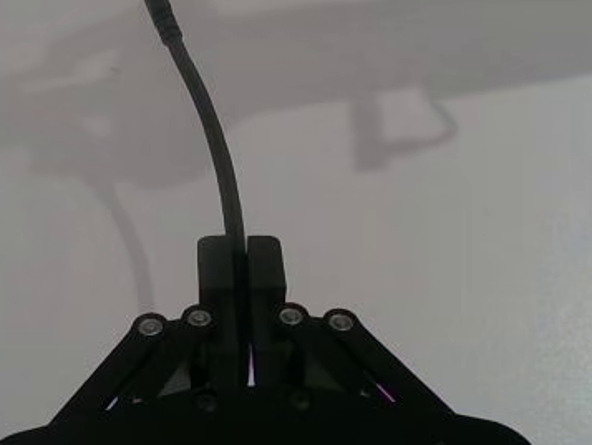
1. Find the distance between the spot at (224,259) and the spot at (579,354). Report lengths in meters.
About 0.129 meters.
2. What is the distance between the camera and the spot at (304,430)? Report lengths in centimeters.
It's roughly 11.0 centimeters from the lens.
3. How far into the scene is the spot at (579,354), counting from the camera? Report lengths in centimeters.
22.6 centimeters from the camera.
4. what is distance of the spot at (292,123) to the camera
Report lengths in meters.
Depth: 0.269 meters.
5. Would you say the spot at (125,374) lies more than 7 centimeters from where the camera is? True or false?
True.
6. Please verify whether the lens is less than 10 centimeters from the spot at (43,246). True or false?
False.
